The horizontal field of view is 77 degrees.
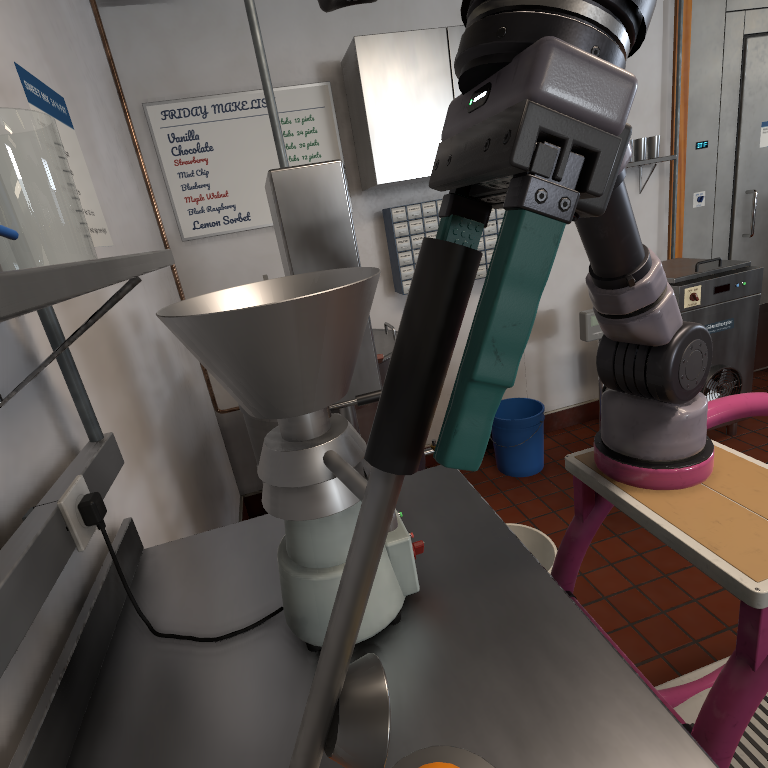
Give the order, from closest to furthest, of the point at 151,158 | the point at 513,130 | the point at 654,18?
1. the point at 513,130
2. the point at 151,158
3. the point at 654,18

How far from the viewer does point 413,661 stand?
65.8 centimetres

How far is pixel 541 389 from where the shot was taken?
3001 millimetres

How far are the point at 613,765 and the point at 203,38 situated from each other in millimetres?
2648

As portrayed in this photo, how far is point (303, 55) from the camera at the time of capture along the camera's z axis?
7.141 feet

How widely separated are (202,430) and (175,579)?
127.9 cm

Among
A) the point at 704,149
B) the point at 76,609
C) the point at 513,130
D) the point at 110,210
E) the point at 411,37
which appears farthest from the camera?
the point at 704,149

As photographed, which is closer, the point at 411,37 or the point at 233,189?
the point at 411,37

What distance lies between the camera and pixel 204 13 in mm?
2043

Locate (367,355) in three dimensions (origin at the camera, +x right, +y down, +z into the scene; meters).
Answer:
(-0.039, -0.068, 1.151)

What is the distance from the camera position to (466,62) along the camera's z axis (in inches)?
7.14

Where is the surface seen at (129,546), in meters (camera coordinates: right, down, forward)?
(-0.500, 0.319, 0.946)

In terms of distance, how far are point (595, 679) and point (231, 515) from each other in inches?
78.42

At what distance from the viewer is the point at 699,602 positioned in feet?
5.654

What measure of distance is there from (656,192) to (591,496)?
261.9 cm

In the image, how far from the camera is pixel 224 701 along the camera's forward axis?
2.127 feet

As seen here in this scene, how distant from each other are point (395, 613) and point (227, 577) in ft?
1.154

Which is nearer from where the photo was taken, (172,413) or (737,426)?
(172,413)

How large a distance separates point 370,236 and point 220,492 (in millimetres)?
1448

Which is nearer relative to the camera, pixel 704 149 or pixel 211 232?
pixel 211 232

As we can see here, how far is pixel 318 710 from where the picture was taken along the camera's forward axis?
24.5 cm

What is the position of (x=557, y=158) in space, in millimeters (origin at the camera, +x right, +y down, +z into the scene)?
(58, -75, 161)

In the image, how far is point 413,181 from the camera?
2.314 meters
